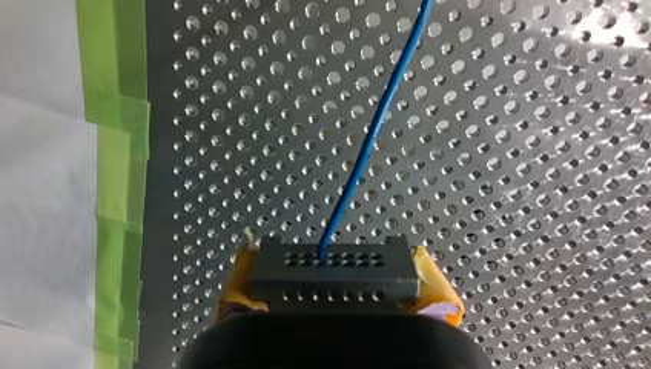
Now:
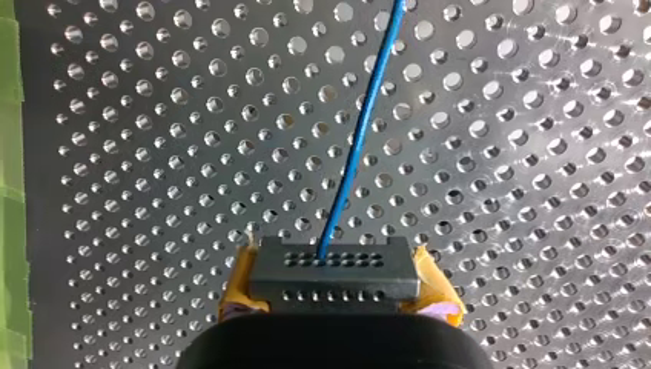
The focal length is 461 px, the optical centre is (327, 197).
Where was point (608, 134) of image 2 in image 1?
[601, 135]
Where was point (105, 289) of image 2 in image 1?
[202, 300]
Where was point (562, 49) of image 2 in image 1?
[562, 75]
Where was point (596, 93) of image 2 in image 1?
[589, 105]
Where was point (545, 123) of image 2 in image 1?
[553, 130]
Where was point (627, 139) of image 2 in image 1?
[615, 138]
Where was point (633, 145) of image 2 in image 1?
[620, 142]
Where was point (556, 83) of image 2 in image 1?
[559, 100]
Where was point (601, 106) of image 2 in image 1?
[594, 116]
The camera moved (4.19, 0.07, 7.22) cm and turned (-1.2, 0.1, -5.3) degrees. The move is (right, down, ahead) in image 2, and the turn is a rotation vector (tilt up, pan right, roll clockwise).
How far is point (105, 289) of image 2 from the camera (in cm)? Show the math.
Match in image 1: (202, 300)
Lens distortion: small
With the camera's turn undone = (202, 300) rotated by (1.2, -0.1, 5.3) degrees = (193, 278)
Disparity in x = 193 - 105 = 88 px
Pixels from centre = 193 - 327 = -134 px
Depth = (focal length · move right - pixels from centre · move ahead) / disparity = (461 · 4.19 - (-134) · 7.22) / 88 = (1931.59 - (-967.48)) / 88 = 2899.07 / 88 = 32.9 cm
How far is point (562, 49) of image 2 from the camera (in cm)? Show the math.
Match in image 1: (562, 75)
Lens distortion: small
With the camera's turn undone = (562, 75) rotated by (1.2, -0.1, 5.3) degrees = (573, 87)
Disparity in y = 87 - 49 = 38 px
Pixels from centre = 87 - 197 = -110 px
Depth = (focal length · move down - pixels from centre · move ahead) / disparity = (461 · 0.07 - (-110) · 7.22) / 38 = (32.27 - (-794.2)) / 38 = 826.47 / 38 = 21.7 cm
